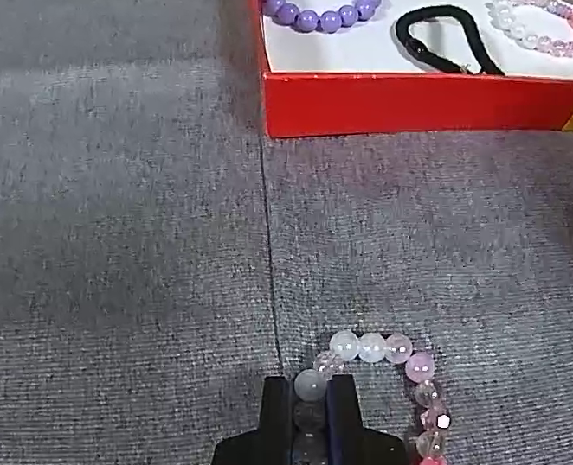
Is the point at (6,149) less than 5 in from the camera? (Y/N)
N
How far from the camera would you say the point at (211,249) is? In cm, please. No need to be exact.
The distance from the camera to the point at (211,249) is 16 cm.
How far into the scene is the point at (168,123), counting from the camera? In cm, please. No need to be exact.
In this image, the depth of the point at (168,123) is roughly 19 cm.
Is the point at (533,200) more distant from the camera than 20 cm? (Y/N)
N
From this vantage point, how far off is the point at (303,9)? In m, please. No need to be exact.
The range from the camera to the point at (303,9) is 0.23 m.
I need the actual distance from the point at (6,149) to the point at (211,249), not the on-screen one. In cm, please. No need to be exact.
The direct distance between the point at (6,149) and the point at (211,249) works out to 9 cm.
